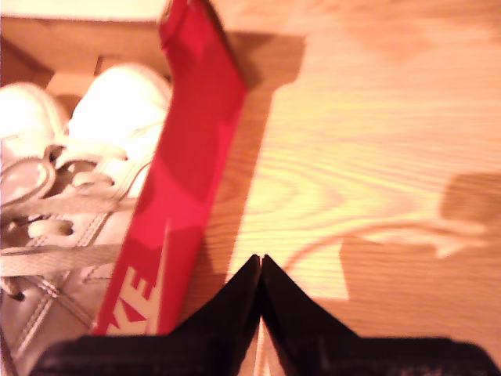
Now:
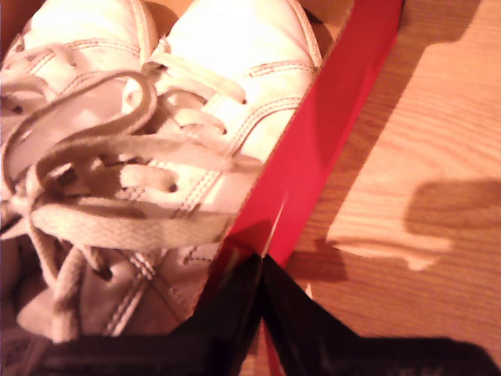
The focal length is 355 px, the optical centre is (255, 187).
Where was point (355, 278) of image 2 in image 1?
hidden
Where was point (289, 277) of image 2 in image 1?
on the gripper
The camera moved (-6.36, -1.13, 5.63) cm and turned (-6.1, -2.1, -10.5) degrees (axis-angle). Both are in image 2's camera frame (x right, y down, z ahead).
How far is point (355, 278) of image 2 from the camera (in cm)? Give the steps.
In image 1: hidden, so can't triangulate
Estimated depth ~ 19.7 cm
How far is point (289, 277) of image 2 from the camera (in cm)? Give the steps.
In image 1: it moves with the camera, so can't triangulate
Estimated depth ~ 10.9 cm
